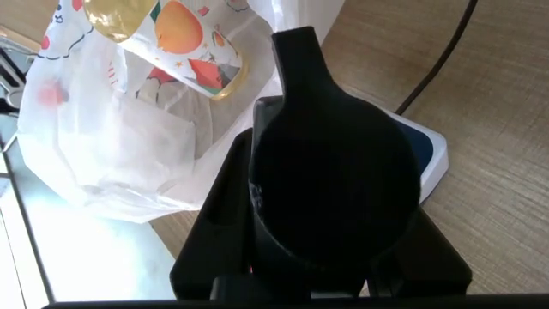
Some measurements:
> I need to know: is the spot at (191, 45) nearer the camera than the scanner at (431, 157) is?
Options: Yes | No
No
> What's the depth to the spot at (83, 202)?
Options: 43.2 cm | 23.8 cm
23.8 cm
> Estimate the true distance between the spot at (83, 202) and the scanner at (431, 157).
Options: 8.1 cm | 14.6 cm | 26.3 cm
26.3 cm
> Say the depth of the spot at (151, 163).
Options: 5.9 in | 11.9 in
11.9 in
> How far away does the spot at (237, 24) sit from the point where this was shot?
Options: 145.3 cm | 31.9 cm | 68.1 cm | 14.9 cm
31.9 cm
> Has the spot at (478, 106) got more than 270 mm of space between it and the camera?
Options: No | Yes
No
